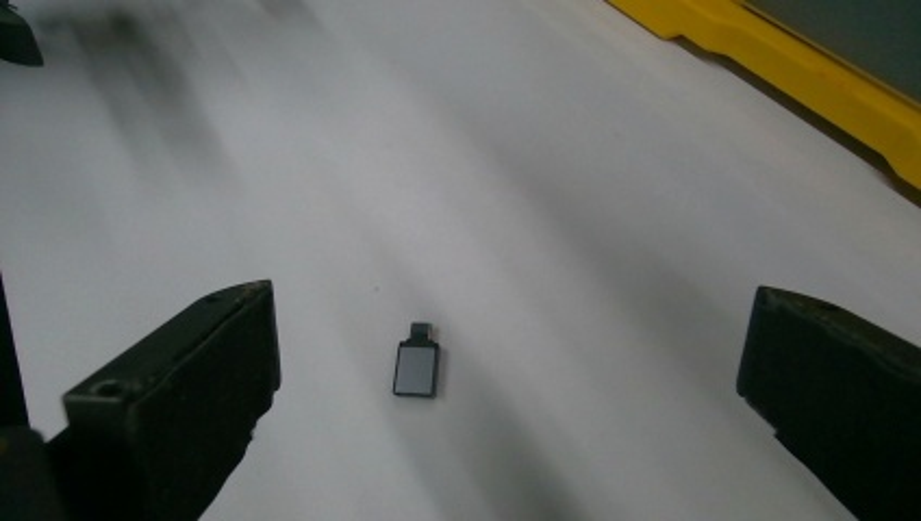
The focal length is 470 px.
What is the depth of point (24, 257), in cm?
20.9
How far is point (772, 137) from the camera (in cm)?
20.2
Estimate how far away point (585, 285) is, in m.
0.179
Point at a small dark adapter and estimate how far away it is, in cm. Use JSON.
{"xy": [418, 365], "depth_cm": 16.4}
